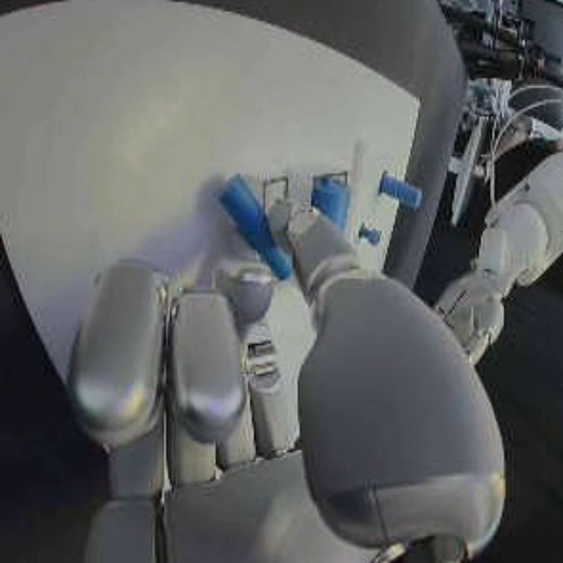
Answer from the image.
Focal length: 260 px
Estimate how far from the lens the small blue peg @ (x=254, y=224) is. Roughly is fine.
From the viewpoint of this photo, the small blue peg @ (x=254, y=224) is 5 inches away.
Let me know the depth of pixel (x=384, y=48). Roughly is fine.
From the lens, pixel (x=384, y=48) is about 7 inches away.
how far away is pixel (x=289, y=119) from the camera in this shot
Roughly is fine.
The range from the camera to pixel (x=289, y=119) is 6 inches.
Which one is deeper in the image, pixel (x=163, y=138) or pixel (x=426, y=86)?
Of the pair pixel (x=426, y=86) and pixel (x=163, y=138), the one farther out is pixel (x=426, y=86).
For this image, determine the depth of pixel (x=96, y=104). Roughly is fine.
The distance from the camera to pixel (x=96, y=104) is 3 inches.
Tell me the distance from the viewpoint to pixel (x=342, y=60). Roughly is fine.
Looking through the camera, pixel (x=342, y=60) is about 6 inches away.
So how far away from us is pixel (x=186, y=201) in this picture? Roughly is fine.
From the viewpoint of this photo, pixel (x=186, y=201) is 5 inches away.
